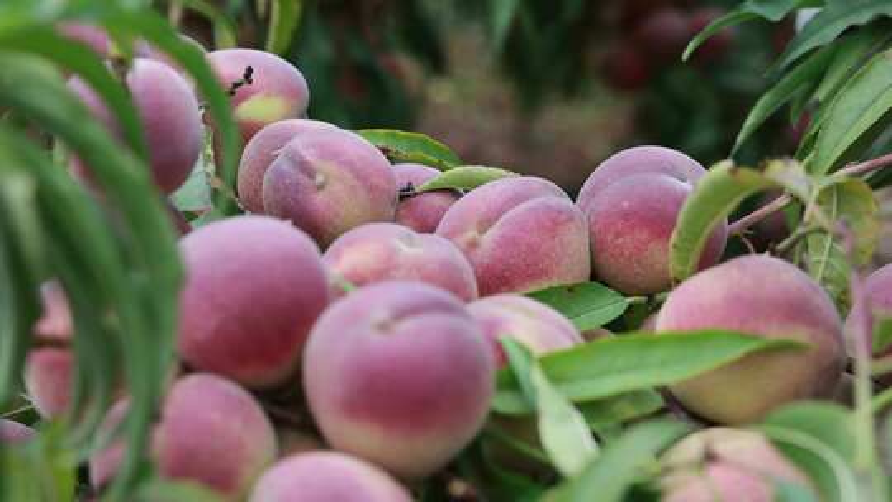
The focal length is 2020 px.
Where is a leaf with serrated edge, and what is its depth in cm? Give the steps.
Pixel: (583, 303)
Opposite edges: (527, 294), (625, 309)
Apparent size = √((625 - 527)² + (309 - 294)²) = 99 px
Physical size ≈ 4.2 cm
Distance = focal length · physical size / apparent size = 2020 · 4.2 / 99 = 85.7 cm
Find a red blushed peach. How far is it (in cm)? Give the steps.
Pixel: (398, 377)
Opposite edges: (346, 298), (451, 458)
Apparent size = √((451 - 346)² + (458 - 298)²) = 191 px
Physical size ≈ 6.9 cm
Distance = focal length · physical size / apparent size = 2020 · 6.9 / 191 = 73.0 cm
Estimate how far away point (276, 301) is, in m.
0.744
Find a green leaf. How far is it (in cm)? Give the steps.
Pixel: (635, 364)
Opposite edges: (496, 393), (800, 344)
Apparent size = √((800 - 496)² + (393 - 344)²) = 308 px
Physical size ≈ 11.8 cm
Distance = focal length · physical size / apparent size = 2020 · 11.8 / 308 = 77.4 cm
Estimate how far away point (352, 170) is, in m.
0.910
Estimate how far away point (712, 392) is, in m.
0.788
